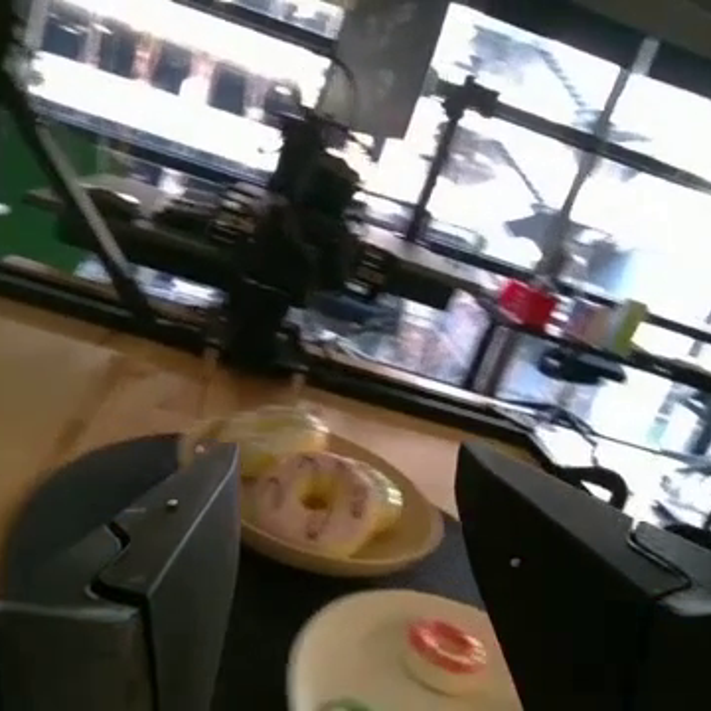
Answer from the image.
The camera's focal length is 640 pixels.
Operator: Is the donut at [316, 496] small enough across to fit a 0.07 metres opening?
Robot: No
